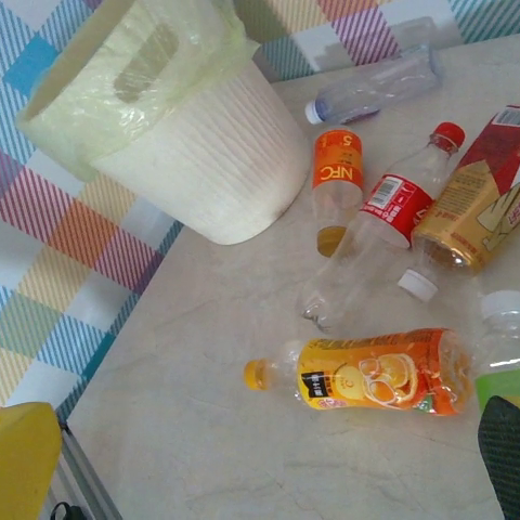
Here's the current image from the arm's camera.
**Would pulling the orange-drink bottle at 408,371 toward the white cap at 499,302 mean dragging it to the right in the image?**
Yes

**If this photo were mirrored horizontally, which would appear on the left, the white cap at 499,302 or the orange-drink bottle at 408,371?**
The white cap

